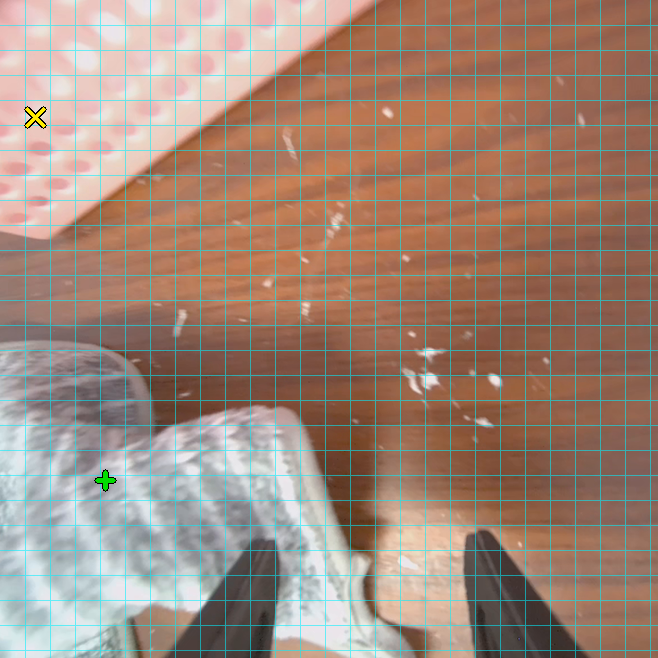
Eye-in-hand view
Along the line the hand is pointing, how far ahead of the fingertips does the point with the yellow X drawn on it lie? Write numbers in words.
Four inches.

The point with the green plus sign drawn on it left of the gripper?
Yes.

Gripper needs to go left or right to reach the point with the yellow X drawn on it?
Left.

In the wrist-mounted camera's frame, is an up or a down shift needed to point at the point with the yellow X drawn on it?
Up.

